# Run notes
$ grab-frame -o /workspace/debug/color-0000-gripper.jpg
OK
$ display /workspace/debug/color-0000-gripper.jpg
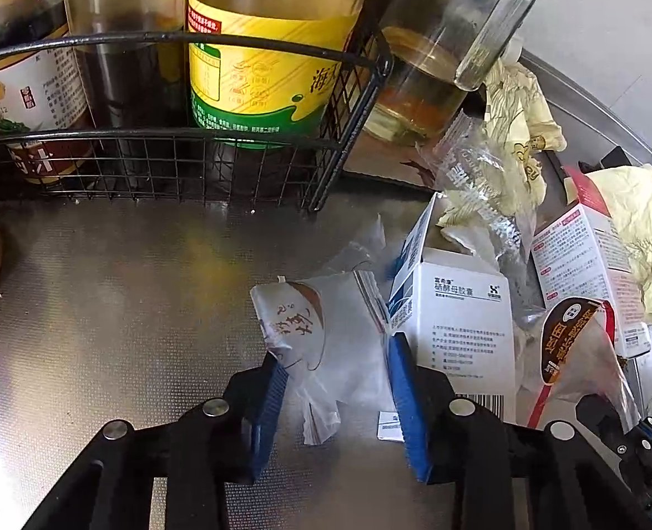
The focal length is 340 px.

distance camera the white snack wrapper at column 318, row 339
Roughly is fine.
The depth is 148 mm.

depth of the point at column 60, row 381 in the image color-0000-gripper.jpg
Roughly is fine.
Maybe 109 mm.

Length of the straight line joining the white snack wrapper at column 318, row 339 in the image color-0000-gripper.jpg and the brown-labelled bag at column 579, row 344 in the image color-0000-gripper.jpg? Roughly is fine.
They're about 121 mm apart.

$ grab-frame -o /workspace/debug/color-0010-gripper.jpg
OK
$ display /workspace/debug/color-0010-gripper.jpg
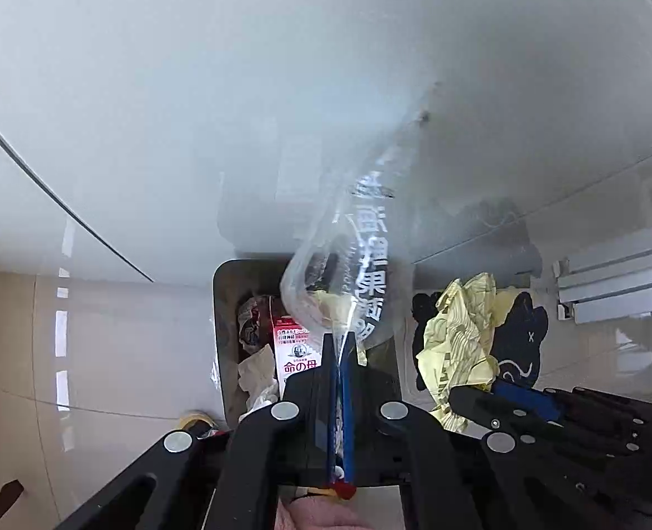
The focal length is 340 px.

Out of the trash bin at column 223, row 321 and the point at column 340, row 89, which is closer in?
The point at column 340, row 89, it seems.

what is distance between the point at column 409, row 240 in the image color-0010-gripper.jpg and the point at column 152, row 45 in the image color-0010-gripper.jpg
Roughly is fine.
About 300 mm.

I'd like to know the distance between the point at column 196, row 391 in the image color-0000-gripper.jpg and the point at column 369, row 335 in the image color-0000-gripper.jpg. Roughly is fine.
Around 81 mm.

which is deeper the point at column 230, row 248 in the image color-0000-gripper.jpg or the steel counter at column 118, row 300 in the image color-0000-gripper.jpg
My answer is the point at column 230, row 248 in the image color-0000-gripper.jpg.

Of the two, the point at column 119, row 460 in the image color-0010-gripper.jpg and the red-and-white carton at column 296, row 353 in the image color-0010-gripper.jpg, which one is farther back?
I think the point at column 119, row 460 in the image color-0010-gripper.jpg.

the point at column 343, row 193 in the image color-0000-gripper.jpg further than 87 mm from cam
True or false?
true

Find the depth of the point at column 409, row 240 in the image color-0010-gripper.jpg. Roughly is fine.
It's roughly 344 mm from the lens.

